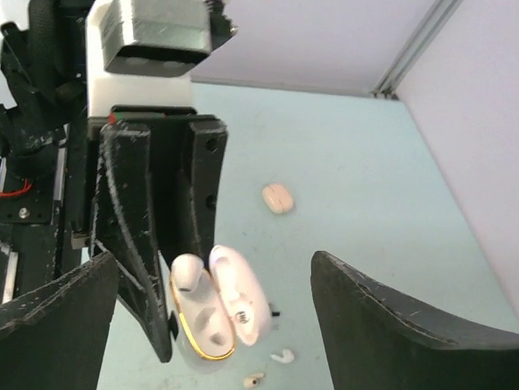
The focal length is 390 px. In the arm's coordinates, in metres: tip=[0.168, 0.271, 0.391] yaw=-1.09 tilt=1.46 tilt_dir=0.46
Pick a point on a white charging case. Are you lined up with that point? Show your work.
White charging case: at (218, 301)
Going straight down, the gripper lands at: (194, 299)
Error right in the picture ≈ 0.013 m
Error up in the picture ≈ 0.000 m
Picture right, in the arm's axes = (cos(yaw), sin(yaw)) = (cos(-1.09), sin(-1.09)) = (0.462, -0.887)
Picture up, in the arm's axes = (-sin(yaw), cos(yaw)) = (0.887, 0.462)
Move = error right × picture right + error up × picture up = 0.013 × (0.462, -0.887) + 0.000 × (0.887, 0.462) = (0.006, -0.012) m
New position = tip + move = (0.168, 0.271) + (0.006, -0.012) = (0.174, 0.259) m
Distance to move = √(0.006² + (-0.012)²) = 0.013 m
Lined up (within 0.02 m)? 0.013 < 0.02, so yes
